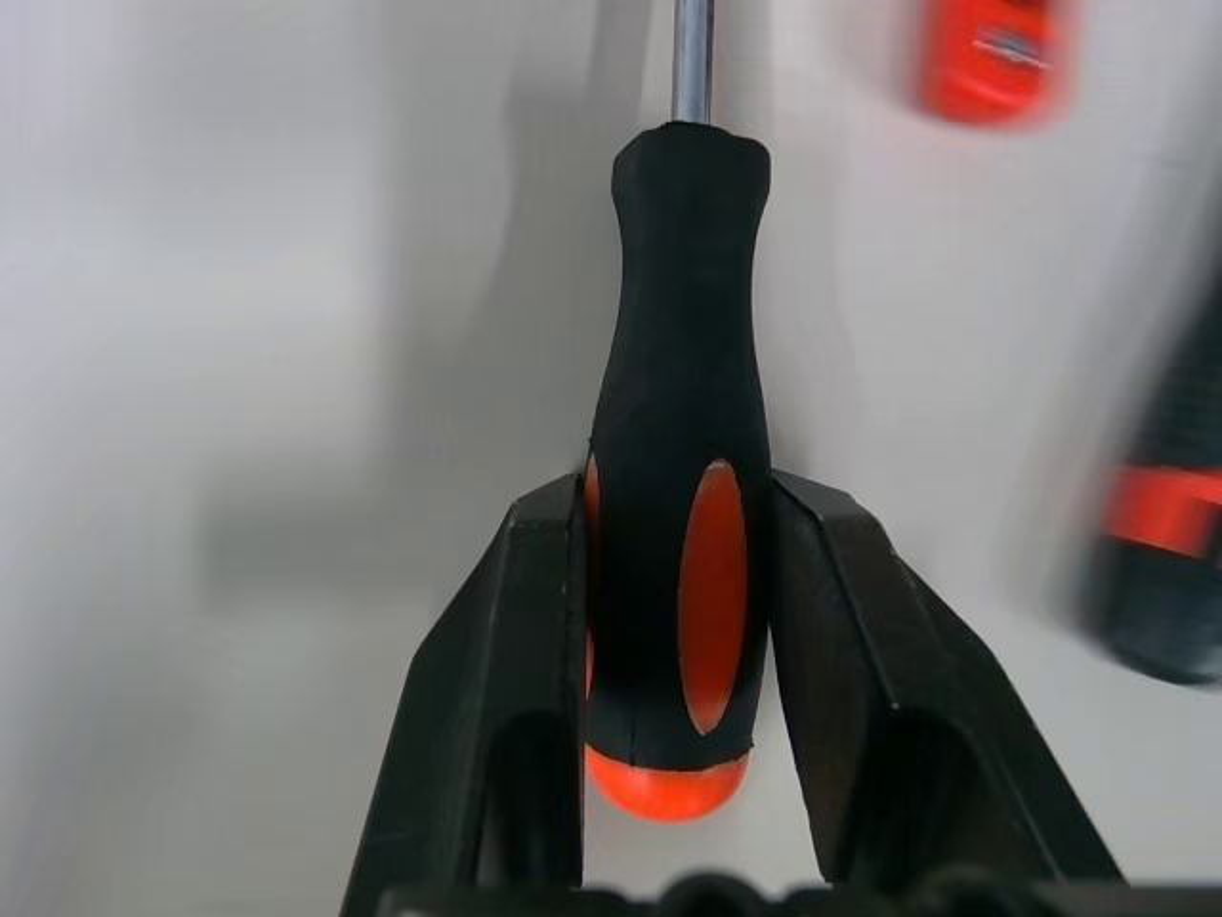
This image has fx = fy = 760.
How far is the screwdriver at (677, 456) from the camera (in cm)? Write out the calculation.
Physical span ≈ 2.1 cm
Opposite edges: (589, 456), (768, 456)
Span in the image = 768 − 589 = 179 px
Depth = focal length × physical span / span in the image = 760 × 2.1 / 179 = 8.9 cm
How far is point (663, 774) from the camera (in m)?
0.087
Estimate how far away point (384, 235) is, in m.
0.096
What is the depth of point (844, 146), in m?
0.104
